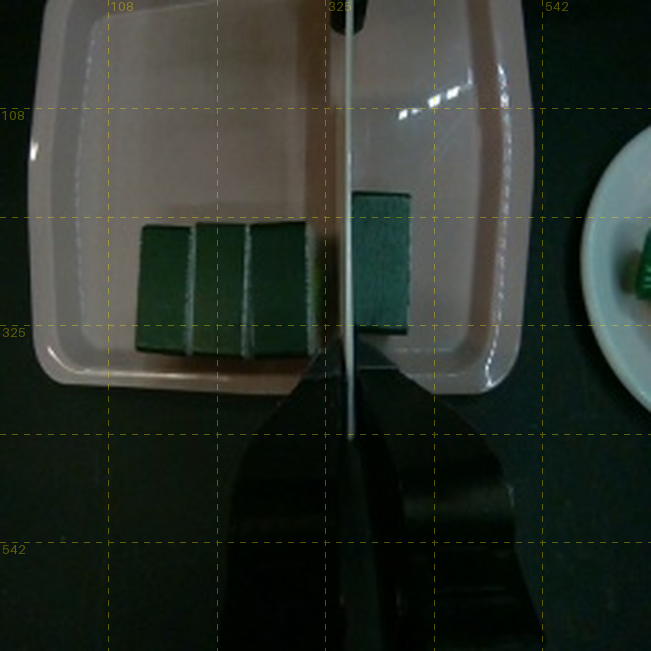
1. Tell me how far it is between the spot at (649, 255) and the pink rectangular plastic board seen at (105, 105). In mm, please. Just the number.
302
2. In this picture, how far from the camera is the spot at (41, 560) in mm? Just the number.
211
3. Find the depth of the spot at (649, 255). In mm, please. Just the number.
184
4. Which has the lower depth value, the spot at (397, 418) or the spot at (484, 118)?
spot at (397, 418)
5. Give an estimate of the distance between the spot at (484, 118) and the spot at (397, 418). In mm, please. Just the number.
175
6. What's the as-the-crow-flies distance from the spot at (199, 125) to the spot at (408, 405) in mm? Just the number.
198
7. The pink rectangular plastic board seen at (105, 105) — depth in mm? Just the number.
244
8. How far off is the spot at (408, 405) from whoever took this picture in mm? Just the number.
97
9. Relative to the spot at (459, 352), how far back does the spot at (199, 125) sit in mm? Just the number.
37
